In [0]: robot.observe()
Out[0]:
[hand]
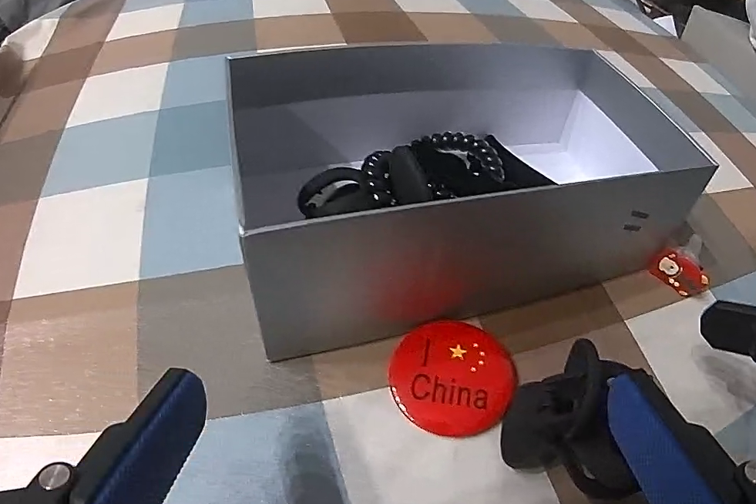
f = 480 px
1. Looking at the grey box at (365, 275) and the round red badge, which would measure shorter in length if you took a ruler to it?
round red badge
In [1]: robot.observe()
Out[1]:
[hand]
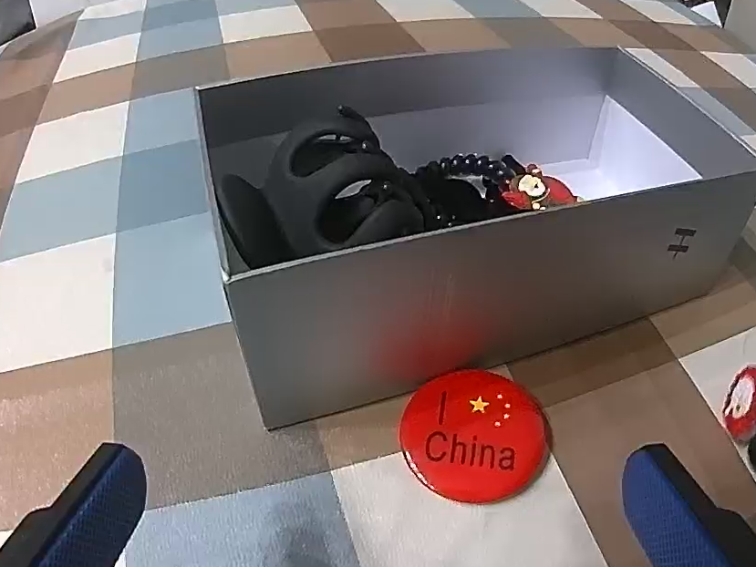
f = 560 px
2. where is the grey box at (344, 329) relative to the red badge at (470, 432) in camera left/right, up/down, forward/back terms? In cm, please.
left: 3.5, up: 3.1, back: 1.8
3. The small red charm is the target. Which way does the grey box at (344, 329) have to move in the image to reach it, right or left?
right
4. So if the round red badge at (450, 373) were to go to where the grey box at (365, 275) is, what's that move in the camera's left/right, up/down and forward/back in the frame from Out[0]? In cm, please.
left: 2.7, up: 3.5, back: 1.9
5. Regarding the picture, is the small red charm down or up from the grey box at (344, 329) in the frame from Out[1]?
up
